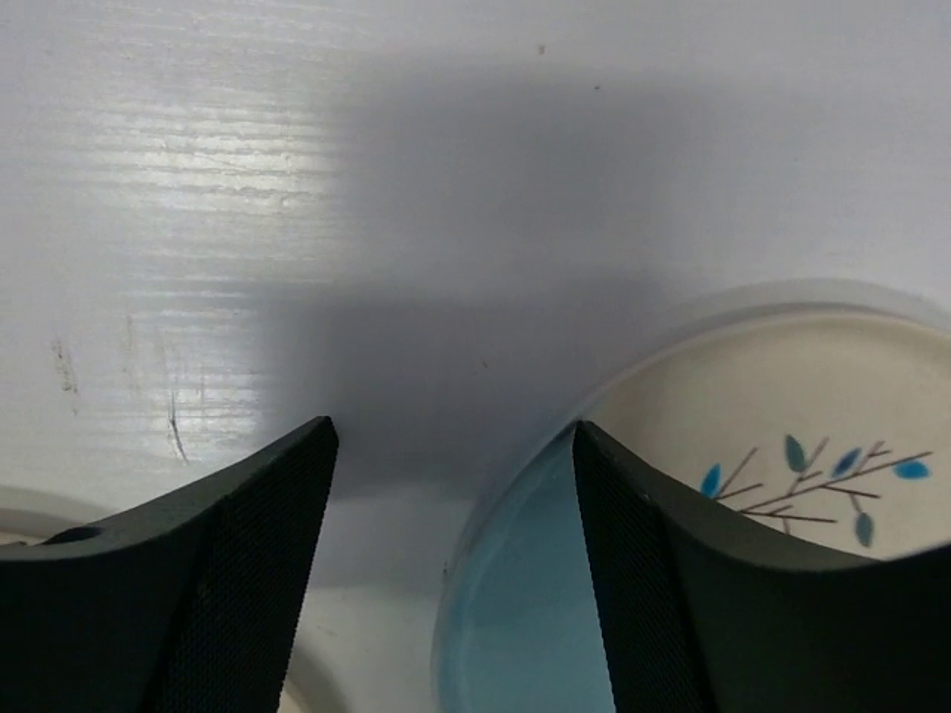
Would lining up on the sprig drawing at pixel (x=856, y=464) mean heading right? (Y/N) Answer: Y
